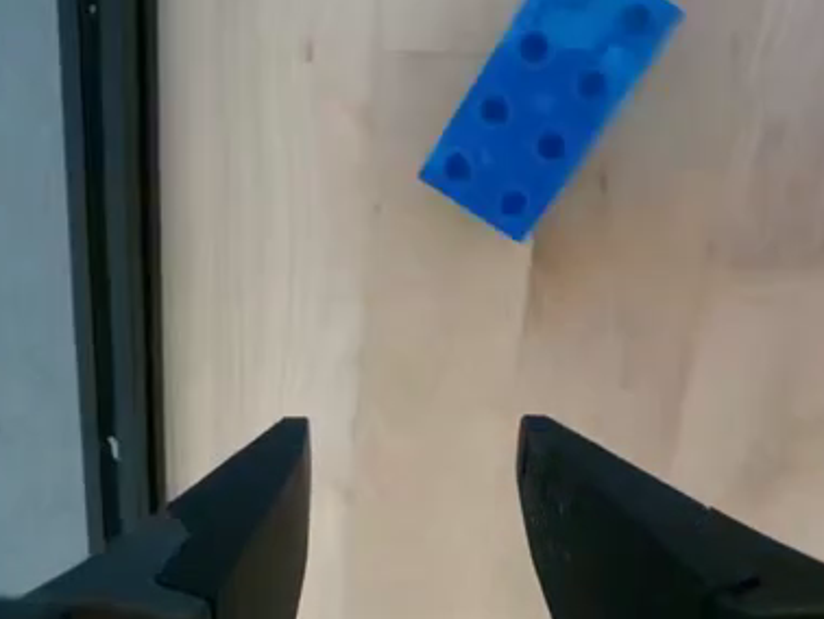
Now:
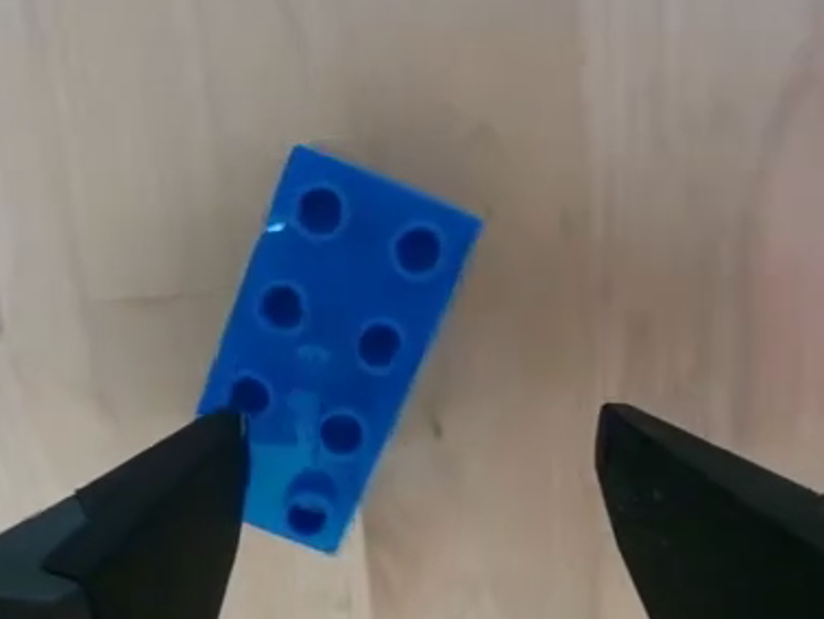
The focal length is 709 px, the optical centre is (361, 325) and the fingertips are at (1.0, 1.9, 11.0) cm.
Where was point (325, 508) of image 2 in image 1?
[527, 198]
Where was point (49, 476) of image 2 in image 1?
[318, 187]
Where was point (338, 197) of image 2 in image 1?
out of view
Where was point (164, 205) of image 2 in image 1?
out of view
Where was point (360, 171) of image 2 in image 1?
out of view
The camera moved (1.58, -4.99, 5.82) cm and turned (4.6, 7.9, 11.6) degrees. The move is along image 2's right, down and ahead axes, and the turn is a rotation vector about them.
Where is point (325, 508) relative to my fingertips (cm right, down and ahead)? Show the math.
Match in image 1: (527, 198)
Lens distortion: small
Corrected for the turn = (527, 198) rotated by (-4.6, -7.9, -11.6) degrees = (404, 238)
Parallax in y = 238 - 508 = -270 px
Pixels from centre = 238 - 325 = -87 px
Depth = (focal length * move down - pixels from centre * move ahead) / parallax = (709 * (-4.99) - (-87) * 5.82) / (-270) = (-3537.91 - (-506.34)) / (-270) = -3031.57 / (-270) = 11.2 cm
Right of the camera = (x - centre x) * depth / focal length = (325 - 361) * 11.2 / 709 = -0.6 cm
Down from the camera = (y - centre y) * depth / focal length = (508 - 325) * 11.2 / 709 = 2.9 cm
Offset = (right, down, depth) - fingertips = (-0.6, 2.9, 11.2) - (1.0, 1.9, 11.0) = (-1.6, 1.0, 0.2) cm
Would closing now pinch that exact spot? maybe
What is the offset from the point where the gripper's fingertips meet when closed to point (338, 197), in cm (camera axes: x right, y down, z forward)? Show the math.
Match in image 1: out of view, so can't triangulate
Estimated depth ~ 10.2 cm
Right of the camera = (x - centre x) * depth / focal length = (338 - 361) * 10.2 / 709 = -0.3 cm
Down from the camera = (y - centre y) * depth / focal length = (197 - 325) * 10.2 / 709 = -1.8 cm
Offset = (right, down, depth) - fingertips = (-0.3, -1.8, 10.2) - (1.0, 1.9, 11.0) = (-1.3, -3.7, -0.8) cm
Would closing now pinch that exact spot? no
